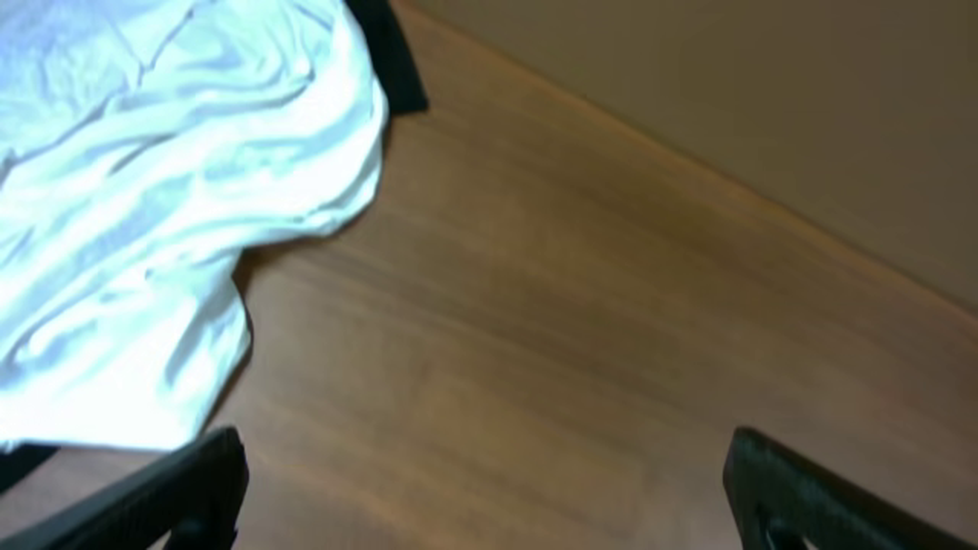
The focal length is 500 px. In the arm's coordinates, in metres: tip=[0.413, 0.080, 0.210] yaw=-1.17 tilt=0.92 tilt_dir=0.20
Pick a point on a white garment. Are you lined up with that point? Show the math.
White garment: pixel (194, 109)
Going straight down, the gripper lands at: (387, 488)
Error right in the image ≈ -0.144 m
Error up in the image ≈ 0.215 m
Image right, in the arm's axes = (cos(yaw), sin(yaw)) = (cos(-1.17), sin(-1.17)) = (0.390, -0.921)
Image up, in the arm's axes = (-sin(yaw), cos(yaw)) = (0.921, 0.390)
Move = error right · image right + error up · image up = -0.144 · (0.390, -0.921) + 0.215 · (0.921, 0.390) = (0.142, 0.216) m
Goal = tip + move = (0.413, 0.080) + (0.142, 0.216) = (0.555, 0.296) m
Distance to move = √(0.142² + 0.216²) = 0.258 m
Lined up (within 0.02 m)? 0.258 ≥ 0.02, so no
